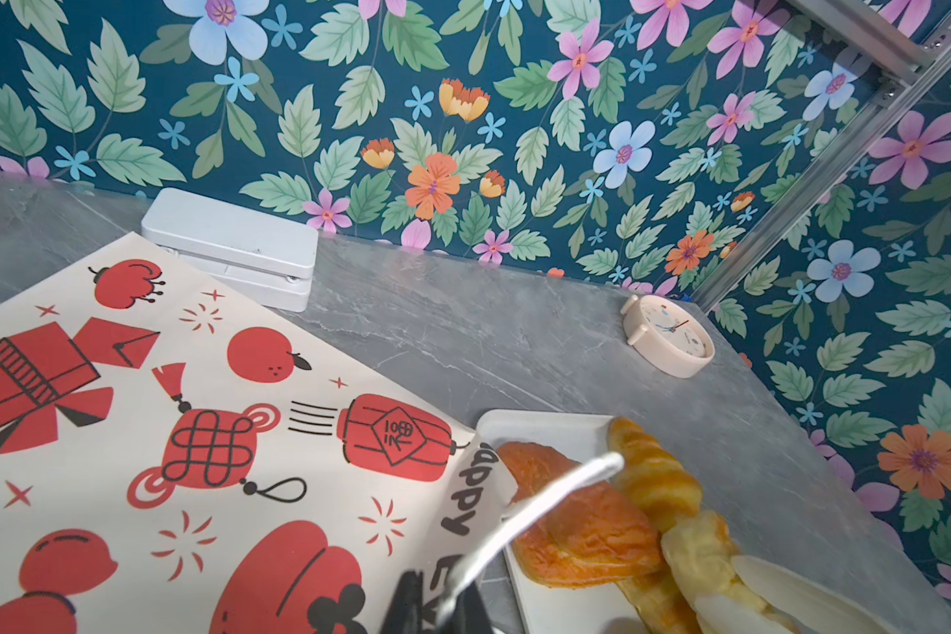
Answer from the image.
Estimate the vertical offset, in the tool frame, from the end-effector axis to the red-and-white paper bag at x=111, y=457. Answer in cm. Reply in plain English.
The up/down offset of the red-and-white paper bag at x=111, y=457 from the tool axis, in the gripper frame, is 2.1 centimeters down.

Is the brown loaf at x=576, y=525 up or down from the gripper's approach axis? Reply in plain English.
For pointing at the brown loaf at x=576, y=525, the required vertical shift in the gripper's frame is down.

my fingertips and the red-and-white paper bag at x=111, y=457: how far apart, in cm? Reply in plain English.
Measured from the fingertips, the red-and-white paper bag at x=111, y=457 is 14.2 centimeters away.

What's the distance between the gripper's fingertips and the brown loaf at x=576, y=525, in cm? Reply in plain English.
The brown loaf at x=576, y=525 sits 25.2 centimeters from the gripper's fingertips.

